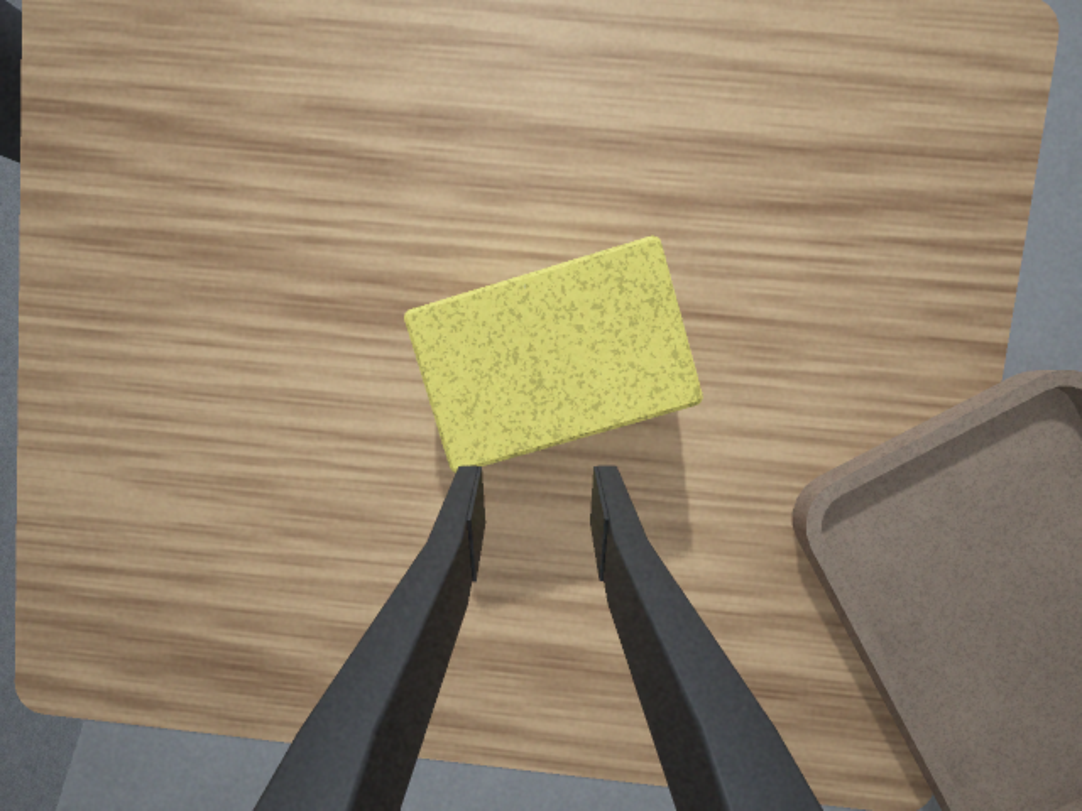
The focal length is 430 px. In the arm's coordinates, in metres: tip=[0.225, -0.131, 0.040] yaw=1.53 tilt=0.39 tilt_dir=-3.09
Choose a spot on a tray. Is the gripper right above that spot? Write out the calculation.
Tray: at (969, 588)
Going straight down, the gripper lands at: (545, 439)
Error right in the image ~ 0.208 m
Error up in the image ~ -0.074 m
Image right, in the arm's axes = (cos(yaw), sin(yaw)) = (cos(1.53), sin(1.53)) = (0.041, 0.999)
Image up, in the arm's axes = (-sin(yaw), cos(yaw)) = (-0.999, 0.041)
Move = error right * image right + error up * image up = 0.208 * (0.041, 0.999) + (-0.074) * (-0.999, 0.041) = (0.082, 0.205) m
New position = tip + move = (0.225, -0.131) + (0.082, 0.205) = (0.307, 0.074) m
Length of the move = sqrt(0.082**2 + 0.205**2) = 0.221 m
Lined up (within 0.02 m)? 0.221 >= 0.02, so no
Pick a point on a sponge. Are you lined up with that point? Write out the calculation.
Sponge: at (555, 355)
Going straight down, the gripper lands at: (545, 439)
Error right in the image ~ 0.004 m
Error up in the image ~ 0.040 m
Image right, in the arm's axes = (cos(yaw), sin(yaw)) = (cos(1.53), sin(1.53)) = (0.041, 0.999)
Image up, in the arm's axes = (-sin(yaw), cos(yaw)) = (-0.999, 0.041)
Move = error right * image right + error up * image up = 0.004 * (0.041, 0.999) + 0.040 * (-0.999, 0.041) = (-0.040, 0.006) m
New position = tip + move = (0.225, -0.131) + (-0.040, 0.006) = (0.185, -0.125) m
Length of the move = sqrt((-0.040)**2 + 0.006**2) = 0.040 m
Lined up (within 0.02 m)? 0.040 >= 0.02, so no
